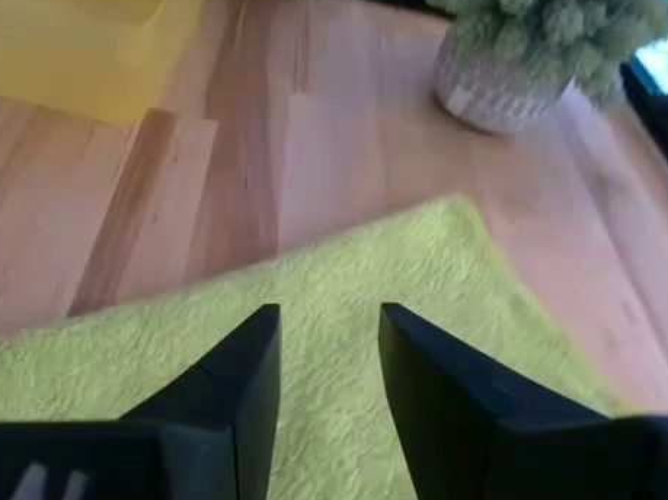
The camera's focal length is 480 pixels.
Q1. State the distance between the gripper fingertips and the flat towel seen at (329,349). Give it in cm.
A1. approx. 11.1 centimetres

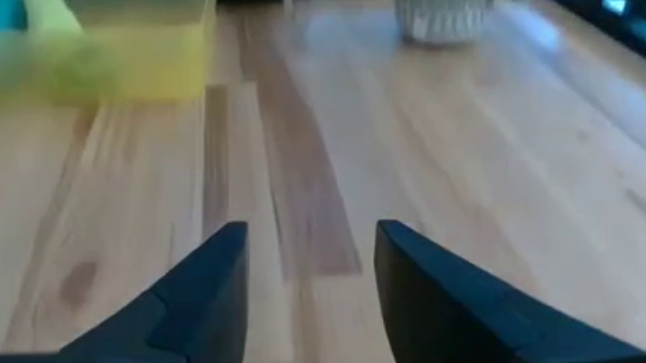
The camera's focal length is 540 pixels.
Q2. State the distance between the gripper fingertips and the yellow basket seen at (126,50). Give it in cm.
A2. approx. 34.8 centimetres

